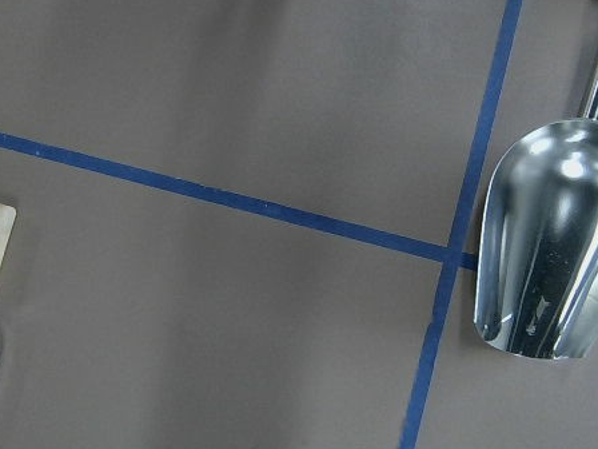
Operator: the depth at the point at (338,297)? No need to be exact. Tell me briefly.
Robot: Roughly 40 centimetres from the viewpoint.
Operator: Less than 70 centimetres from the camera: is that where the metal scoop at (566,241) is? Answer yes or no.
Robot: Yes.
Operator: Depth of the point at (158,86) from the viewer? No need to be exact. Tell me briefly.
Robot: Around 42 centimetres.
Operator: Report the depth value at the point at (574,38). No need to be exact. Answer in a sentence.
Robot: Its depth is about 41 centimetres.
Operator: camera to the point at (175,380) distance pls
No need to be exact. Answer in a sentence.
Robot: The depth is 40 centimetres.
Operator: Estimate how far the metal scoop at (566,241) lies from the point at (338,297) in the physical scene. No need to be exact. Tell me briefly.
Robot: ~14 centimetres
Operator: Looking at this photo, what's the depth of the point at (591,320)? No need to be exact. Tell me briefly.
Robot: Estimated at 37 centimetres.
